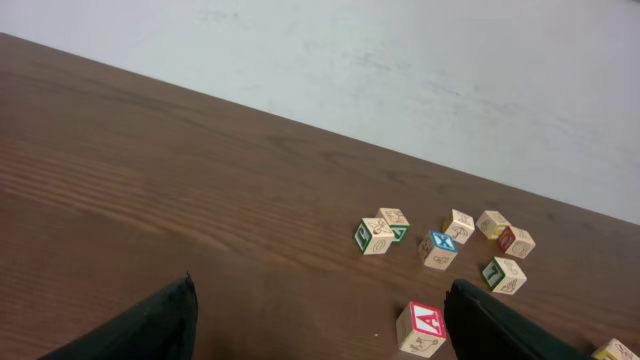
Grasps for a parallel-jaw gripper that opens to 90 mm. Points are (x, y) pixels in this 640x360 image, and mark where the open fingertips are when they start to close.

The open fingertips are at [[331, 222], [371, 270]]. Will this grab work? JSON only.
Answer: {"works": false, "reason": "misses"}

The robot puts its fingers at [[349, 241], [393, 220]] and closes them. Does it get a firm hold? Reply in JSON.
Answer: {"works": true}

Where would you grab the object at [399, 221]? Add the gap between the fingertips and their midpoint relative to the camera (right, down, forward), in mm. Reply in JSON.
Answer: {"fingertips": [[359, 215], [400, 258]], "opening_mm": 74, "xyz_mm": [67, 65, 385]}

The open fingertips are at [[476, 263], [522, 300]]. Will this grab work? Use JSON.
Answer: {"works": true}

